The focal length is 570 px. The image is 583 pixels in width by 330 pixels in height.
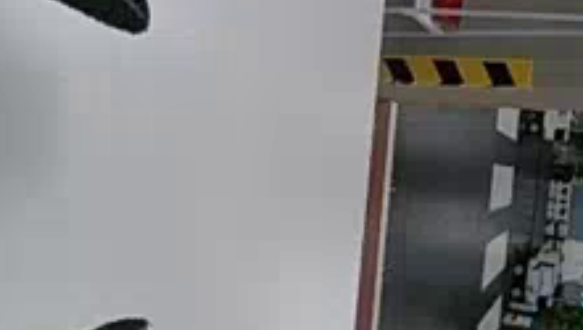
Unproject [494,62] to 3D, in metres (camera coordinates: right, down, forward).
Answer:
(0.729, -0.371, 1.978)

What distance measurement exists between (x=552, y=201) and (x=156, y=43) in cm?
1205.9

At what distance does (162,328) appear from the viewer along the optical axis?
1.071 feet

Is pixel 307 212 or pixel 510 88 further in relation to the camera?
pixel 510 88

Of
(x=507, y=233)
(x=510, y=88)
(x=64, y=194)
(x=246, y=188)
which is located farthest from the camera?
(x=507, y=233)

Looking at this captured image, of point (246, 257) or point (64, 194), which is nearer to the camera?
point (64, 194)

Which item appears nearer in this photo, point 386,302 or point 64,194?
point 64,194

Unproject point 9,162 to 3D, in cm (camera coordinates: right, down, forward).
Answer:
(-11.0, -0.1, 24.2)

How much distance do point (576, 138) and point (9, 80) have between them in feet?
39.834

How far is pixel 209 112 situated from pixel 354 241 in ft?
0.857

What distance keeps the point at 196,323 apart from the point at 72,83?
16.3 cm

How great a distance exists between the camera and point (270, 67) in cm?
40.3

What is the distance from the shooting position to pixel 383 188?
3.024 m

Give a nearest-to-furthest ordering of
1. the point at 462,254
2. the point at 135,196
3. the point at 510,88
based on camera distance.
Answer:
the point at 135,196
the point at 510,88
the point at 462,254

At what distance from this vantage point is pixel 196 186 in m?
0.344

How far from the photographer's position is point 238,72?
1.218ft

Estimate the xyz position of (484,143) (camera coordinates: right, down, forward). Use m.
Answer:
(1.991, -0.220, 5.702)

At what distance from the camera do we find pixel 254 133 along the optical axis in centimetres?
39.2

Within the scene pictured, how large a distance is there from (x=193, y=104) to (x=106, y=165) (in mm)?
69

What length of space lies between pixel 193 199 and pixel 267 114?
0.300 feet

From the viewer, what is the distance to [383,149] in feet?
9.765

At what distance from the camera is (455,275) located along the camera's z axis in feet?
16.000

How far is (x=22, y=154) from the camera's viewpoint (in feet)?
0.810
